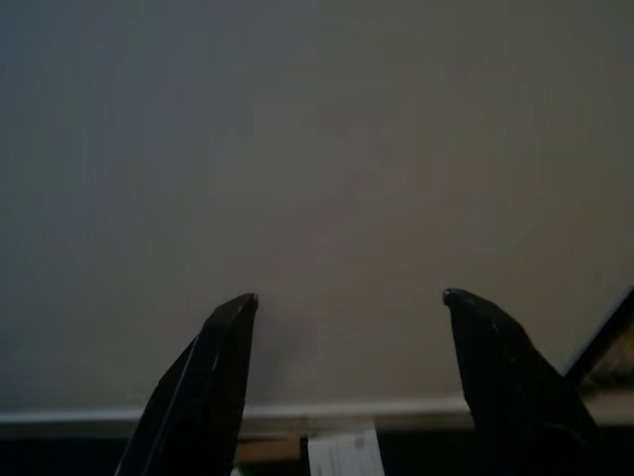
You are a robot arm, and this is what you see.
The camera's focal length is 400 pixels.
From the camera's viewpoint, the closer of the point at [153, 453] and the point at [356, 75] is the point at [153, 453].
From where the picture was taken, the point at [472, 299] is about 4.0 inches away.
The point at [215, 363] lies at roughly 3.1 inches from the camera.
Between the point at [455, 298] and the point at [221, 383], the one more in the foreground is the point at [221, 383].
